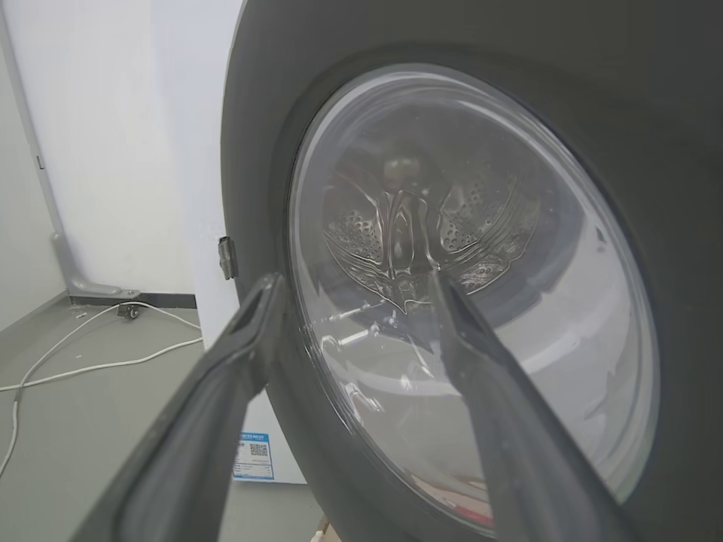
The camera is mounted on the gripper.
How far does the camera sit from the surface at x=153, y=231 (millimetres)? Answer: 1060 millimeters
How far off is the surface at x=153, y=231 from the surface at x=40, y=94 (millimetres)? Answer: 435 millimeters
Find the distance between the surface at x=108, y=415 and the surface at x=86, y=87. Give it in millimetres. Answer: 791 millimeters
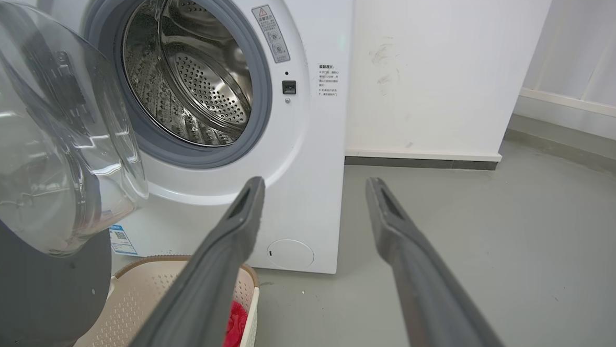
How far does the camera sit from the surface at x=512, y=146 (millimetres)? Answer: 1250 millimeters
How far off is the surface at x=488, y=53 from the surface at x=479, y=234 (millimetres)? Answer: 602 millimeters
Find the distance between the surface at x=512, y=146 and the surface at x=330, y=103. Give it in millimetres. Answer: 1284 millimeters
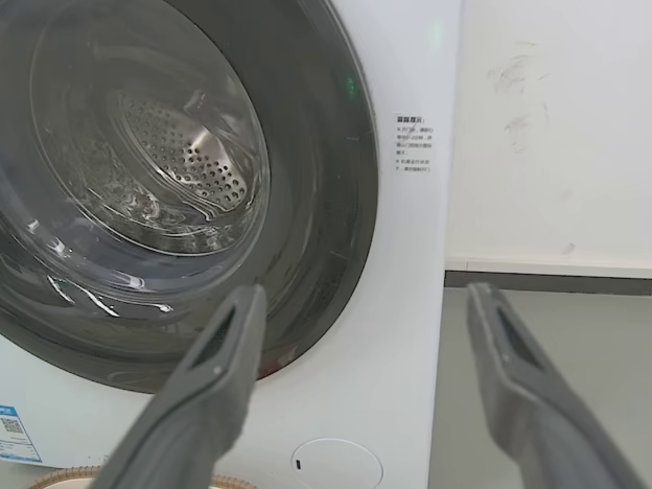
How far does the camera sit from the surface at x=429, y=415 (millimetres)? Answer: 559 millimeters
How far off is the surface at x=277, y=224 from the white wall at x=631, y=89 (millimetres)? Answer: 776 millimeters
Find the distance between the surface at x=429, y=415 and the surface at x=19, y=124. Give it in millimetres. Answer: 525 millimeters
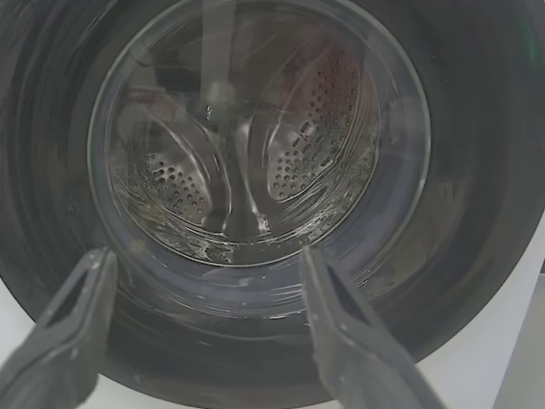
How far does the camera sit from the surface at x=300, y=378 (millimetres)? Answer: 468 millimeters
How far off is the surface at x=279, y=368 from the surface at x=205, y=157 (millimetres)? Answer: 222 millimeters
Find the distance between the surface at x=120, y=63 and the surface at x=9, y=314. Give it in millimetres. Answer: 268 millimeters
